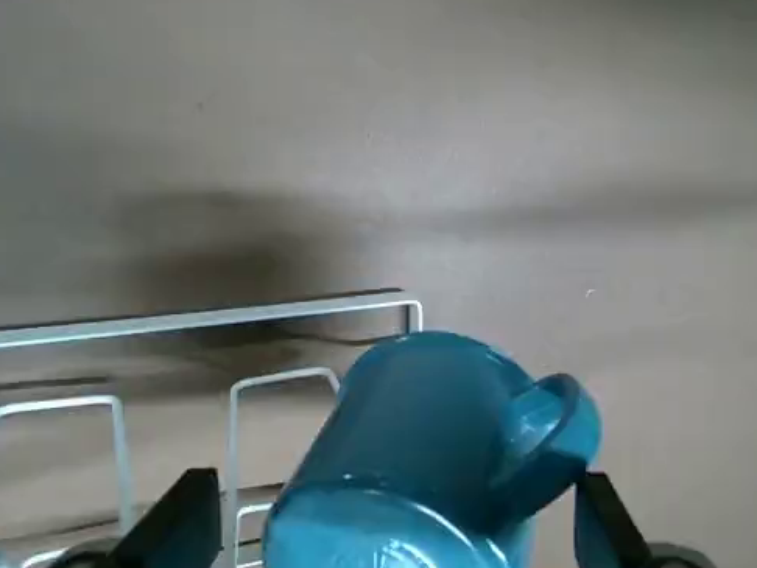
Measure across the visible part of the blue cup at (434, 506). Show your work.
True span ≈ 5.8 cm
Edges: (309, 450), (528, 548)
Span in the image = sqrt((528 - 309)^2 + (548 - 450)^2) = 240 px
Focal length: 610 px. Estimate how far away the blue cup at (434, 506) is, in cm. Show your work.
Distance from the camera = focal length * true span / span in the image = 610 * 5.8 / 240 = 14.7 cm
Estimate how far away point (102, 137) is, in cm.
22.7
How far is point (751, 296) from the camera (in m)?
0.380
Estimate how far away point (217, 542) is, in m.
0.139
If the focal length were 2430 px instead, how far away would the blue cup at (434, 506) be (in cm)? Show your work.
Distance from the camera = focal length * true span / span in the image = 2430 * 5.8 / 240 = 58.7 cm
